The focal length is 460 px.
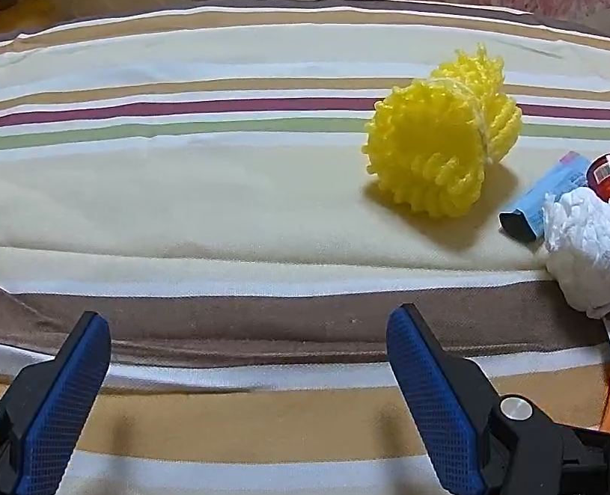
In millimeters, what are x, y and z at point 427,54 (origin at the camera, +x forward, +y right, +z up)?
(274, 83, 123)

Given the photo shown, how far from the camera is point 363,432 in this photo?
0.13m

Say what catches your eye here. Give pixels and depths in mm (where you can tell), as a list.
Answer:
- yellow net (440, 140)
- white wad (596, 248): 135 mm
- blue packet (540, 196)
- striped sheet (107, 185): 188 mm

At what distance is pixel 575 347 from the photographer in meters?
0.15

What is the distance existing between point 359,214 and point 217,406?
0.09 m

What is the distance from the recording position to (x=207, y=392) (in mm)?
135

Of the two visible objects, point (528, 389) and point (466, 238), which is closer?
point (528, 389)

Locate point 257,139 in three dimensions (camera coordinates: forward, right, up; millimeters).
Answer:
(211, -22, 51)

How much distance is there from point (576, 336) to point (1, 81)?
351 mm

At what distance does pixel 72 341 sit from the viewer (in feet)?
0.31

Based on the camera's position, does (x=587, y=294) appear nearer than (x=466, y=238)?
Yes

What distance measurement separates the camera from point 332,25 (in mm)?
294

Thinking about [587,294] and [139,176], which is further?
[139,176]

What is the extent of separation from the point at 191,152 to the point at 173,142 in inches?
0.49

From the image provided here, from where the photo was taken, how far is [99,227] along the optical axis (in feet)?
0.56

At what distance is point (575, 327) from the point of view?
152mm

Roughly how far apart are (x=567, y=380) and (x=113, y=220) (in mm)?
185

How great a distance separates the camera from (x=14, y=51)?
27.3 cm
